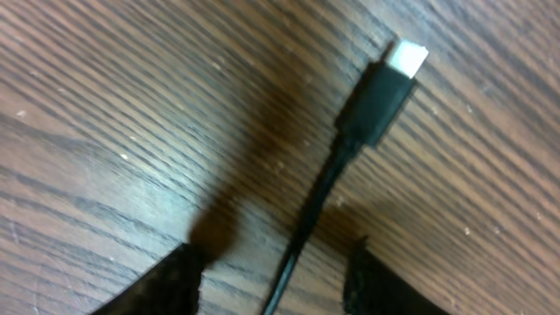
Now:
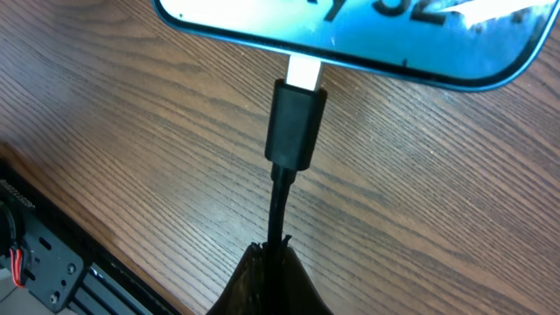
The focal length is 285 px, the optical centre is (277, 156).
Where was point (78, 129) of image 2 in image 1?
out of view
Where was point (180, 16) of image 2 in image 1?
moved
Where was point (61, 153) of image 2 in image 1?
out of view
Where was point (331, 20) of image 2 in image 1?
moved
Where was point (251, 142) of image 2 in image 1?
[57, 199]
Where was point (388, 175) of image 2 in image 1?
hidden
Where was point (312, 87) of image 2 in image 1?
moved
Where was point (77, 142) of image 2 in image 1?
out of view
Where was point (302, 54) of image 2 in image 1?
moved
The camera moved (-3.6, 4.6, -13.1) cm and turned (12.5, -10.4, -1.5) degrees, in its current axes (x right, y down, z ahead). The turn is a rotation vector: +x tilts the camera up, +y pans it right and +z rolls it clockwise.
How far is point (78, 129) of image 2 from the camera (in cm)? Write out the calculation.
Match in image 1: out of view, so can't triangulate
Estimated depth: about 27.4 cm
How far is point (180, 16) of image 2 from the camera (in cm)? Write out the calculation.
Match in image 1: it moved, so can't triangulate
Estimated depth: about 6.0 cm
